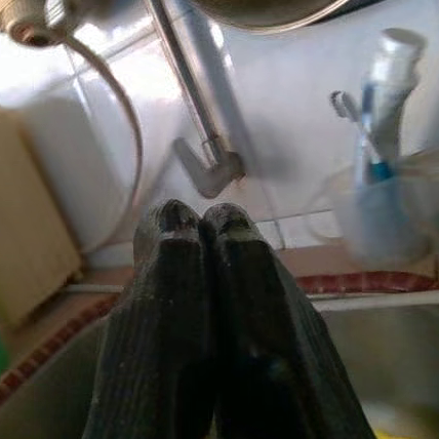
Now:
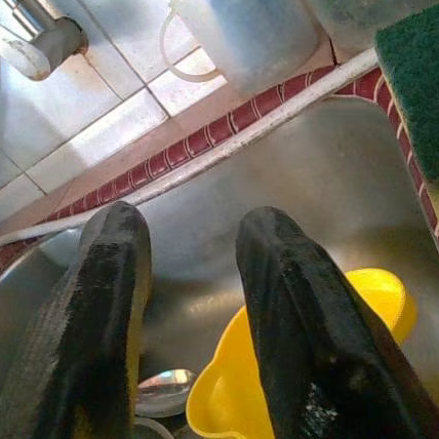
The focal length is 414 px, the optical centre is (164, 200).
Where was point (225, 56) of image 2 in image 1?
[352, 237]
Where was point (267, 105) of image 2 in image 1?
[374, 283]
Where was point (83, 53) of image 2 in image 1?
[237, 180]
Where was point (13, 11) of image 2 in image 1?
[204, 143]
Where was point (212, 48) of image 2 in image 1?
[345, 229]
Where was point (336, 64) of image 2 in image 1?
[437, 281]
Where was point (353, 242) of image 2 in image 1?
[409, 411]
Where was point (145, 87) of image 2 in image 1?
[273, 220]
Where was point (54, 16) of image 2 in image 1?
[228, 151]
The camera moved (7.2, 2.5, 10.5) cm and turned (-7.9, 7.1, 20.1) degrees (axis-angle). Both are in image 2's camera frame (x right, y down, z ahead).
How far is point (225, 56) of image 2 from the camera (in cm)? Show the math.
In image 1: (352, 237)
Lens distortion: small
With the camera's turn undone = (352, 237) rotated by (7.9, -7.1, -20.1) degrees = (287, 125)
Disparity in y = 125 - 56 = 69 px
Pixels from centre = 125 - 200 = -75 px
Depth = (focal length * move down - pixels from centre * move ahead) / disparity = (414 * 2.5 - (-75) * 10.5) / 69 = (1035 - (-787.5)) / 69 = 1822.5 / 69 = 26.4 cm
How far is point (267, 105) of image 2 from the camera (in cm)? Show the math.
In image 1: (374, 283)
Lens distortion: small
With the camera's turn undone = (374, 283) rotated by (7.9, -7.1, -20.1) degrees = (318, 160)
Disparity in y = 160 - 105 = 55 px
Pixels from centre = 160 - 200 = -40 px
Depth = (focal length * move down - pixels from centre * move ahead) / disparity = (414 * 2.5 - (-40) * 10.5) / 55 = (1035 - (-420)) / 55 = 1455 / 55 = 26.5 cm
